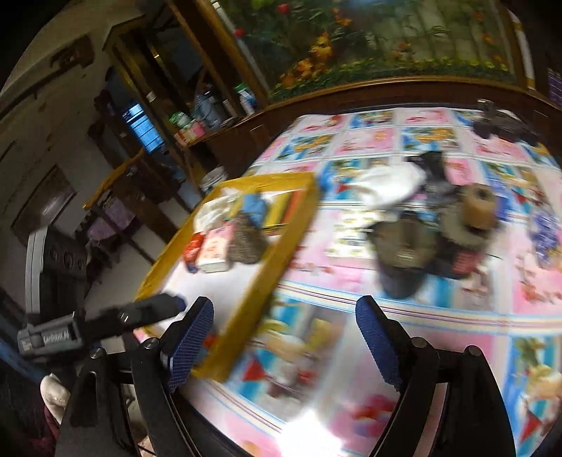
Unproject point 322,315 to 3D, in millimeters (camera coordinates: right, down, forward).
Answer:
(39, 75, 211)

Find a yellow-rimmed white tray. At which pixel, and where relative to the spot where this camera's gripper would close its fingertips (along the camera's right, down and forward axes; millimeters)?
[281, 253], offset (-5, -22, 132)

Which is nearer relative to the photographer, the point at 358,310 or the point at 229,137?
the point at 358,310

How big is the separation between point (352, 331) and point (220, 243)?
22.7 cm

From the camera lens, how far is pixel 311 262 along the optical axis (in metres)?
0.26

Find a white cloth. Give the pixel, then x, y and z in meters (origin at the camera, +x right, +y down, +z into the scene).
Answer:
(390, 182), at (0.130, -0.072, 0.238)

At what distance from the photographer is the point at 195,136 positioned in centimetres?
175.6

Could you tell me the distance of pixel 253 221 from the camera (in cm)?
30.9

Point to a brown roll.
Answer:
(479, 207)

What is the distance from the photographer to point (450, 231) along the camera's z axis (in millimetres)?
147

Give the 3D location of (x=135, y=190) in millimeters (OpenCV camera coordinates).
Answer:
(-773, -263, 903)

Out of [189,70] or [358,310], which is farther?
[189,70]

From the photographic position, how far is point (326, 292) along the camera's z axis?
0.743 ft

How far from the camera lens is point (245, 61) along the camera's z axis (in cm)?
111.5

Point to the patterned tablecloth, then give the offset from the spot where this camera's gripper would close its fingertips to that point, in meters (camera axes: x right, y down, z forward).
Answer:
(458,328), offset (0.154, 0.041, 0.006)

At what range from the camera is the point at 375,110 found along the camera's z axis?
0.53 m

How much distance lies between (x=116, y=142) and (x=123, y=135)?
77.6cm

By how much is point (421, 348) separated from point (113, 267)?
13.064 ft

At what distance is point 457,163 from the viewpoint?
0.26 m

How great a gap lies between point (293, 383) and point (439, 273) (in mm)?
175

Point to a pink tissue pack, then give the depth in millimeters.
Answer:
[216, 248], 319 millimeters

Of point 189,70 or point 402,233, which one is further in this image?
point 189,70
